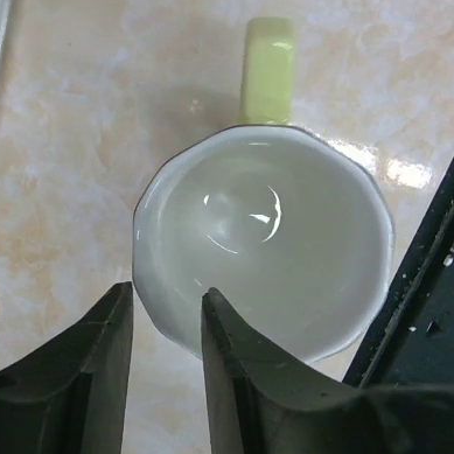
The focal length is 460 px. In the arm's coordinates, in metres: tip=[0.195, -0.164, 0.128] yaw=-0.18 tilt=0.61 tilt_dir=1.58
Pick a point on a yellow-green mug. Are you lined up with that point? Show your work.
Yellow-green mug: pixel (263, 216)
Where the gripper would land, going straight down: (164, 297)
Offset right in the image ≈ 0.033 m
Offset up in the image ≈ 0.020 m
Image right, in the arm's axes = (cos(yaw), sin(yaw)) = (cos(-0.18), sin(-0.18)) = (0.984, -0.179)
Image up, in the arm's axes = (-sin(yaw), cos(yaw)) = (0.179, 0.984)
Move = offset right × image right + offset up × image up = 0.033 × (0.984, -0.179) + 0.020 × (0.179, 0.984) = (0.036, 0.014) m
New position = tip + move = (0.195, -0.164) + (0.036, 0.014) = (0.231, -0.150) m
Length of the move = √(0.036² + 0.014²) = 0.039 m
Lined up (within 0.02 m)? 0.039 ≥ 0.02, so no
